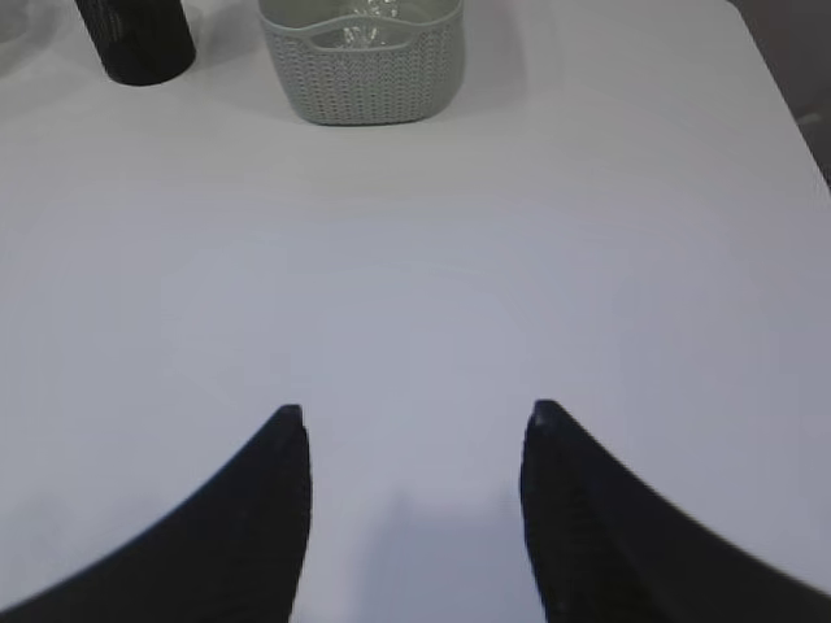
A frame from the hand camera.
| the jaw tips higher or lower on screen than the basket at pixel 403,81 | lower |
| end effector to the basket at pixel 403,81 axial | 39.5 cm |
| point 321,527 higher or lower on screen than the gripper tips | lower |
